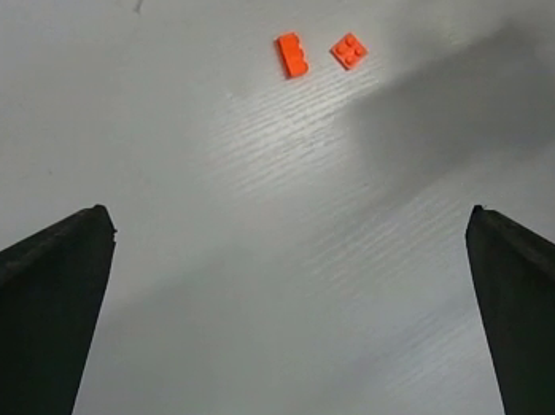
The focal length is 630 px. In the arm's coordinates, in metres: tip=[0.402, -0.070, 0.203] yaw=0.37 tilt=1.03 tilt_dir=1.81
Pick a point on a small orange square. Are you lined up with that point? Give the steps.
Small orange square: at (349, 51)
Going straight down, the gripper lands at: (225, 232)
Gap right in the image ≈ 0.069 m
Gap up in the image ≈ 0.104 m
Image right, in the arm's axes = (cos(yaw), sin(yaw)) = (cos(0.37), sin(0.37)) = (0.932, 0.362)
Image up, in the arm's axes = (-sin(yaw), cos(yaw)) = (-0.362, 0.932)
Move = gap right × image right + gap up × image up = 0.069 × (0.932, 0.362) + 0.104 × (-0.362, 0.932) = (0.027, 0.122) m
Target = tip + move = (0.402, -0.070) + (0.027, 0.122) = (0.429, 0.052) m
Distance to move = √(0.027² + 0.122²) = 0.125 m
Lined up (within 0.02 m)? 0.125 ≥ 0.02, so no
